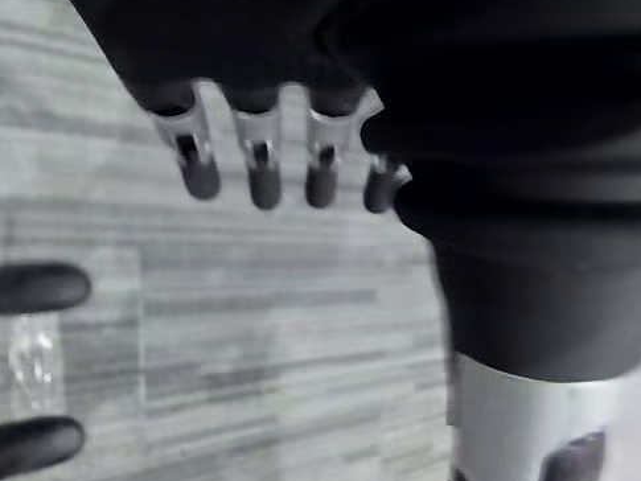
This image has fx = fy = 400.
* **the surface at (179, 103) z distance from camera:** 101 millimeters
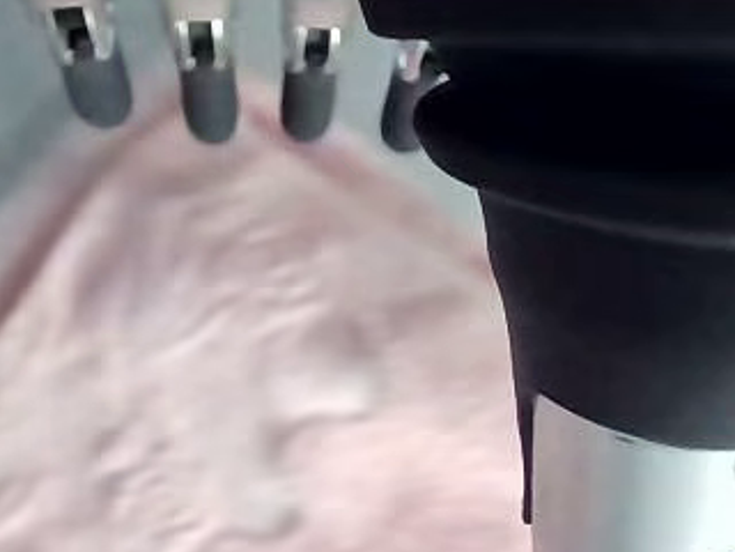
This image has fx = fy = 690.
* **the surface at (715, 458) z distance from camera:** 70 millimeters
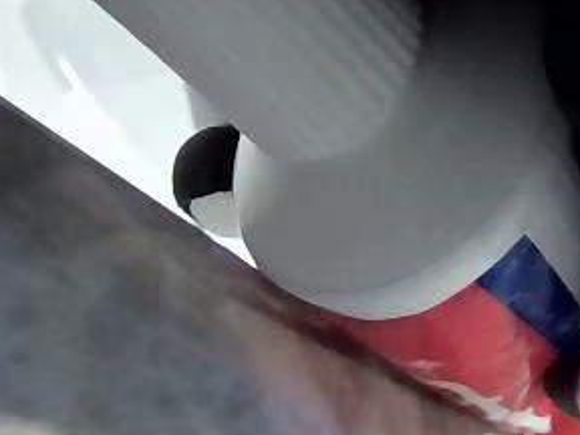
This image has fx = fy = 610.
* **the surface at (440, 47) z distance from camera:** 64 millimeters
